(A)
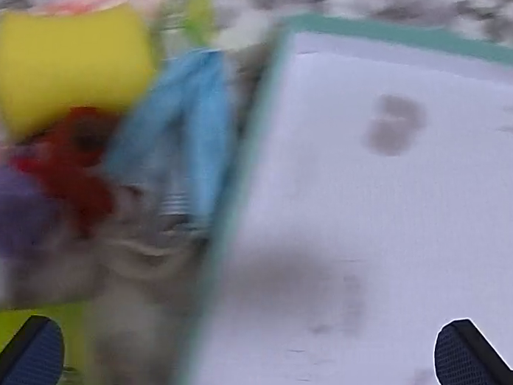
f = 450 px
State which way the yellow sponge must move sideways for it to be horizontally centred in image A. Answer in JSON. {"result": "right"}
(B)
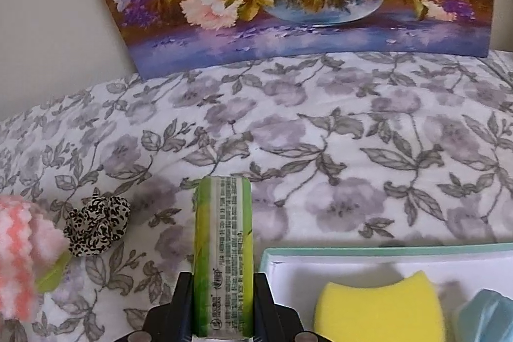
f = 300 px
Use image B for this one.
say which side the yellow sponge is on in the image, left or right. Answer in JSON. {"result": "right"}
